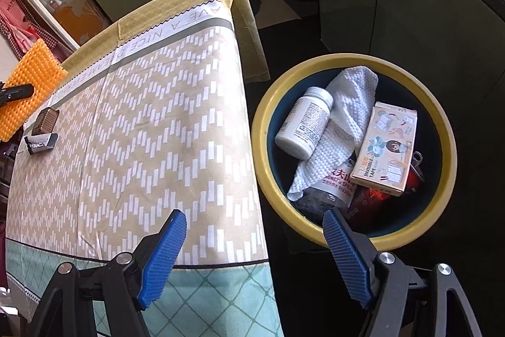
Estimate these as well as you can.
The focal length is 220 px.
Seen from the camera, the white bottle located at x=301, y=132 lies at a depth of 23.3cm.
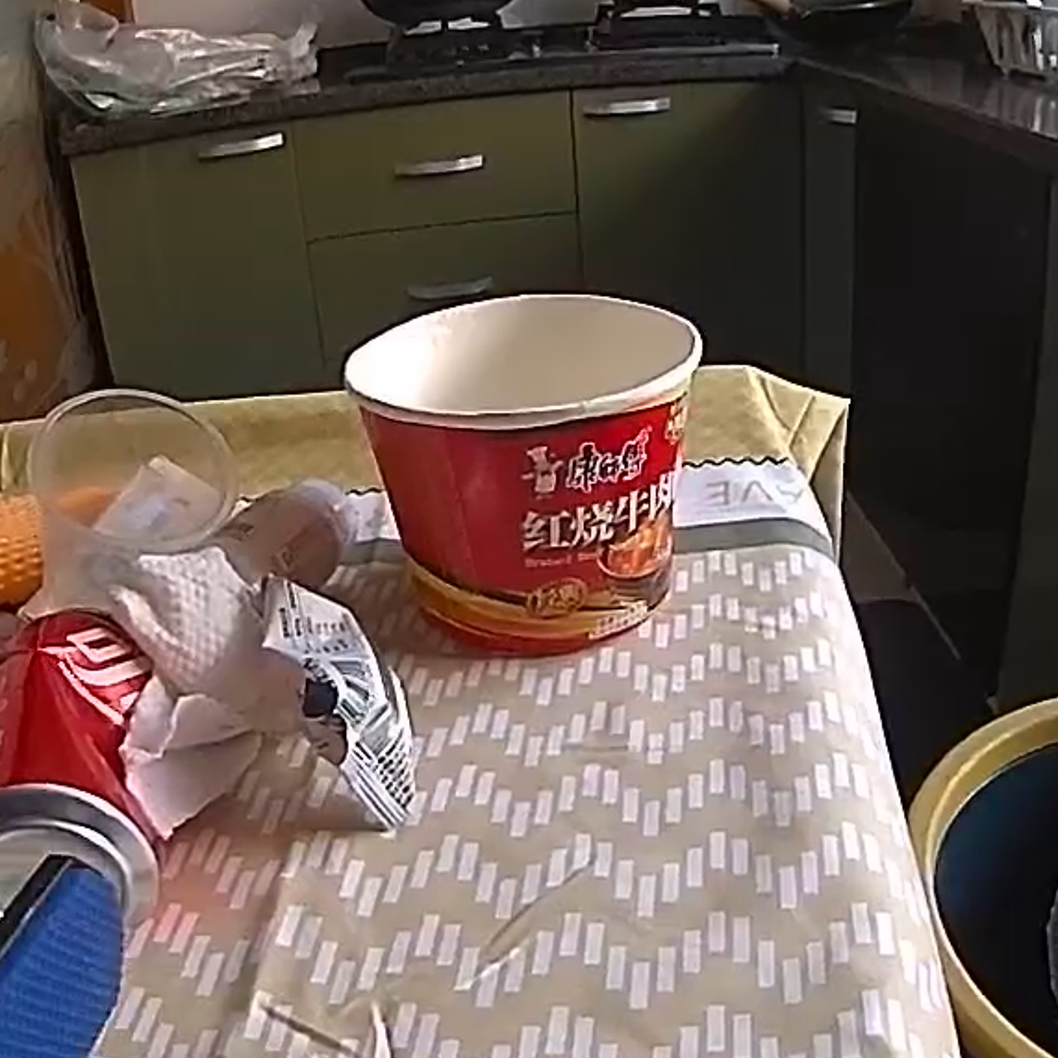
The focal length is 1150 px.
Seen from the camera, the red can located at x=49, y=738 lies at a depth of 30.3cm.
